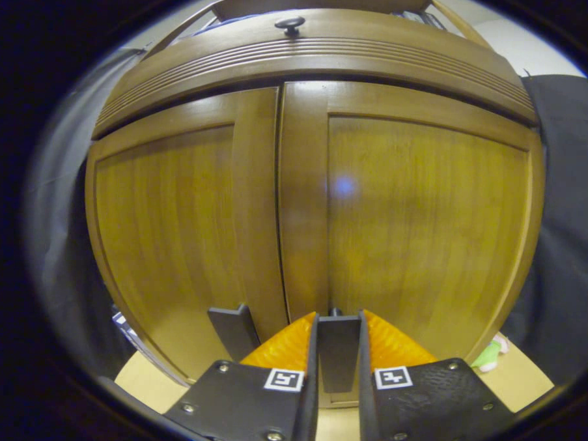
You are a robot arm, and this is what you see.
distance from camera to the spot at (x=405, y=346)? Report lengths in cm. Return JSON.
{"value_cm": 7.9}

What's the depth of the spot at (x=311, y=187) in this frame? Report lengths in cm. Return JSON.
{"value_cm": 12.8}

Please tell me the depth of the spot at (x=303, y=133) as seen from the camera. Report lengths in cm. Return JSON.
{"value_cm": 12.2}

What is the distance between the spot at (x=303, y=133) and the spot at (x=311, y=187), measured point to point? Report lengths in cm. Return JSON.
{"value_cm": 4.0}

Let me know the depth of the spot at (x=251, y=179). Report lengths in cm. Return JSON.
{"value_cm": 13.4}

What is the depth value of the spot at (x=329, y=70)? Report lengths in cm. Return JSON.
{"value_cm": 11.0}

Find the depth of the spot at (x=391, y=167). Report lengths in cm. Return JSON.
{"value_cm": 11.9}

